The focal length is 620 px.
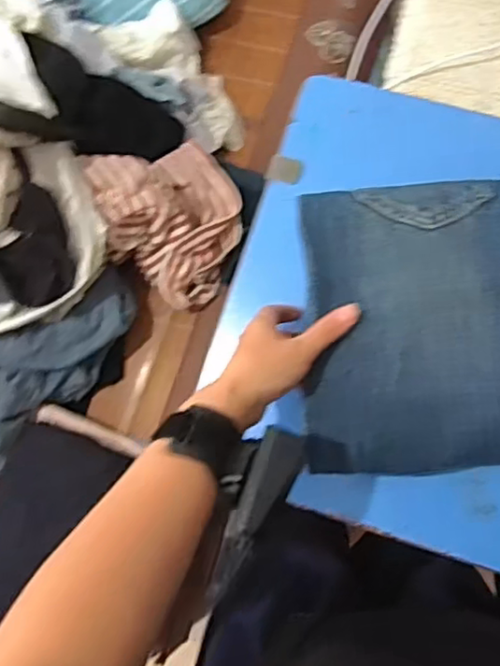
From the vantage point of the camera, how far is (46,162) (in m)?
0.791

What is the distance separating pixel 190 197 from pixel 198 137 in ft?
0.345

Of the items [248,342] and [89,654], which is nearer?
[89,654]

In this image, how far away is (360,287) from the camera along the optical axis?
48.9 centimetres

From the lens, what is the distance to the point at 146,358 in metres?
0.987

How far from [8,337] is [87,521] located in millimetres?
530

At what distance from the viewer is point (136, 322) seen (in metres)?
0.988

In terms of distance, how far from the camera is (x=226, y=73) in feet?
3.407

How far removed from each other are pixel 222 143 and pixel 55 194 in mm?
279

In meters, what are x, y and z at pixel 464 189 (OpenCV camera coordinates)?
(0.184, -0.124, 0.494)

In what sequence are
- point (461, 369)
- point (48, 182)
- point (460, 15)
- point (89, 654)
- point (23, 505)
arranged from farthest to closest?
point (23, 505) > point (48, 182) > point (460, 15) > point (461, 369) > point (89, 654)

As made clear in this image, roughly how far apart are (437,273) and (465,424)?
0.398 feet

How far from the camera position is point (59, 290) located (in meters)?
0.845

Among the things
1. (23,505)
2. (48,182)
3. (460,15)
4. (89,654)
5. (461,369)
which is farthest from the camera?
(23,505)

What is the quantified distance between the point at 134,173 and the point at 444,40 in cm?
43.9

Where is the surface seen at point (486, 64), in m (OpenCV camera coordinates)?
(0.245, -0.280, 0.581)

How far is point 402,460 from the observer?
481 millimetres

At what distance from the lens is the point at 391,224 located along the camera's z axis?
492 mm

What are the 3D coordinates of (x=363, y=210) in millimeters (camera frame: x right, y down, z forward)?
(95, -104, 497)

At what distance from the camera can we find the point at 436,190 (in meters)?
0.499

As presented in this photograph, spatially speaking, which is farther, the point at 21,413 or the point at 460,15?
the point at 21,413

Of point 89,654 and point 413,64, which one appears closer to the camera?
point 89,654

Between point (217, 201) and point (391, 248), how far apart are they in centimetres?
46.8
